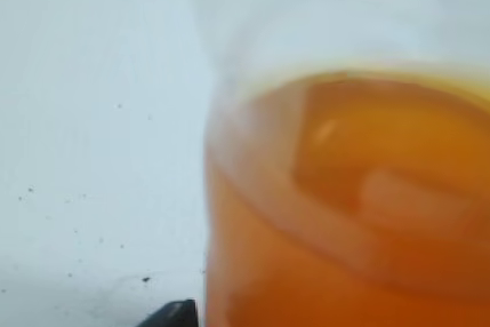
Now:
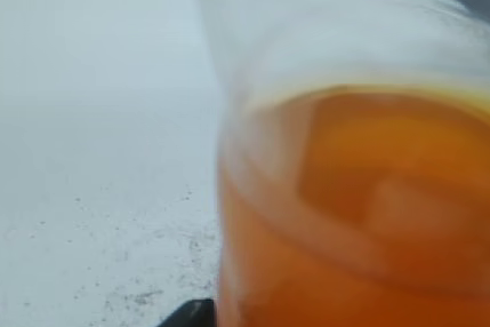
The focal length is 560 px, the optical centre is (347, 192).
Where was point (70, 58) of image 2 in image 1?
[399, 61]
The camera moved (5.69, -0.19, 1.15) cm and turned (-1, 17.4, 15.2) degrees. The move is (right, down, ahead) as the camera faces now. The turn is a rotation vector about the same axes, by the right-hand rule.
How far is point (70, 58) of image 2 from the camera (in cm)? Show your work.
Match in image 1: (399, 61)
Lens distortion: small
With the camera's turn undone = (399, 61) rotated by (1, -17.4, -15.2) degrees = (190, 61)
Disparity in x = 190 − 70 = 120 px
Pixels from centre = 190 − 347 = -157 px
Depth = (focal length × move right − pixels from centre × move ahead) / disparity = (560 × 5.69 − (-157) × 1.15) / 120 = (3186.4 − (-180.55)) / 120 = 3366.95 / 120 = 28.1 cm
